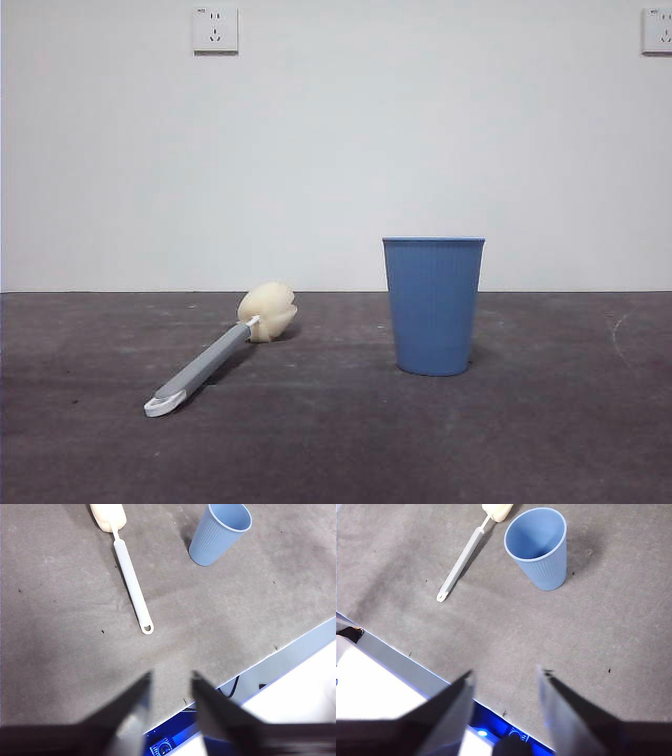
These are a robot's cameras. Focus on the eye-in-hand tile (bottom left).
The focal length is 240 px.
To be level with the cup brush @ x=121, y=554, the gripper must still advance 29 cm.
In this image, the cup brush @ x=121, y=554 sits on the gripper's left.
